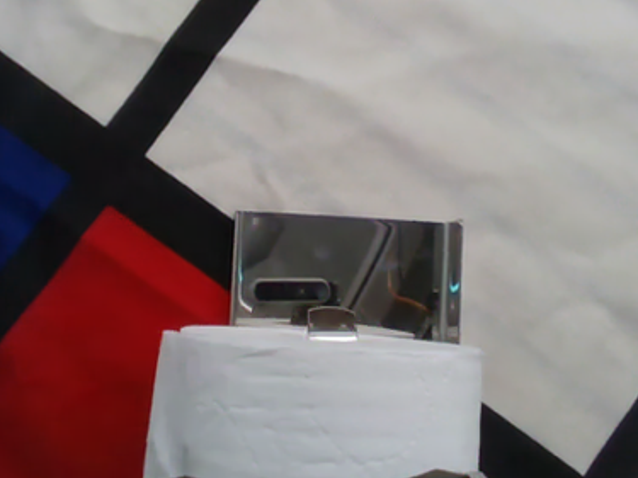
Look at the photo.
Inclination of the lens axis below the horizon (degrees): 87
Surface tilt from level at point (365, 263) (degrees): 7
